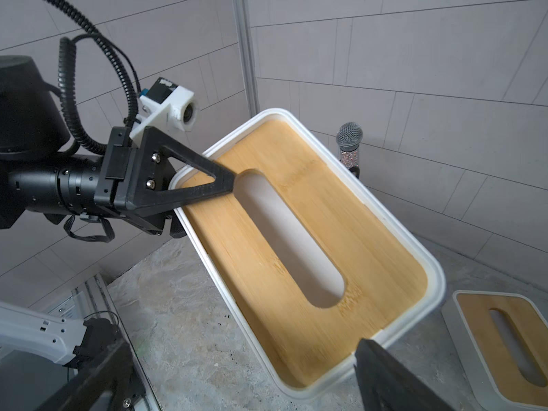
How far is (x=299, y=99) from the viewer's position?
756 millimetres

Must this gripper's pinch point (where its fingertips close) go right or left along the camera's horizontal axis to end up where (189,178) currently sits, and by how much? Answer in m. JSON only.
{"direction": "left", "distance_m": 0.068}

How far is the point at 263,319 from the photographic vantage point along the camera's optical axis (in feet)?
0.548

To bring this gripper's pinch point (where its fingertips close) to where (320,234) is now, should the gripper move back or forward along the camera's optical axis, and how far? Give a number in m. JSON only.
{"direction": "forward", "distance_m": 0.094}

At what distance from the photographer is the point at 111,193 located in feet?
0.560

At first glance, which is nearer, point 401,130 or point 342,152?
point 342,152

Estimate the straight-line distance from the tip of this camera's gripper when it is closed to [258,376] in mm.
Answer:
464

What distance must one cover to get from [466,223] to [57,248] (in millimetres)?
1068

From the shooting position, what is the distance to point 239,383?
1.490 feet

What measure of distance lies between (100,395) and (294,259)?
14.6 centimetres

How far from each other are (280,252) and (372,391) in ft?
0.387

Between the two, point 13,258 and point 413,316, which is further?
point 13,258

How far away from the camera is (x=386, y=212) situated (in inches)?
7.08

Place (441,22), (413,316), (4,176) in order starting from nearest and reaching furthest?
(413,316) → (4,176) → (441,22)

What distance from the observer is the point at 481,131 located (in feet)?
1.650

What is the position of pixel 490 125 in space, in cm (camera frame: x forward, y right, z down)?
(49.0, 39.2, -13.5)

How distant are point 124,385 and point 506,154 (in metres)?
0.659

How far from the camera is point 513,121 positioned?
1.538 feet

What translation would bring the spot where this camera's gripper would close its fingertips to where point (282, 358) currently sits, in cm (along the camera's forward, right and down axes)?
(6.5, 1.8, 4.4)

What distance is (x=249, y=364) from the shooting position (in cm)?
47.8

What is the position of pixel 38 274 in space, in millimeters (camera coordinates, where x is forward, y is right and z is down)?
(561, -670, 183)

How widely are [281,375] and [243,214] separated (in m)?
0.113

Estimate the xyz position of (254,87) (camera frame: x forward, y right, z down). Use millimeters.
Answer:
(849, -75, -395)

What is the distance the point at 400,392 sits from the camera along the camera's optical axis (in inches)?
2.77

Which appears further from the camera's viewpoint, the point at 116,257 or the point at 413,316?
the point at 116,257

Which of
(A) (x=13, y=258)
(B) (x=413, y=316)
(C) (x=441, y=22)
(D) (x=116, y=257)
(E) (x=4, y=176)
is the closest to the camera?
(B) (x=413, y=316)

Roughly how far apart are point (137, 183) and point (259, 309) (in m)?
0.132
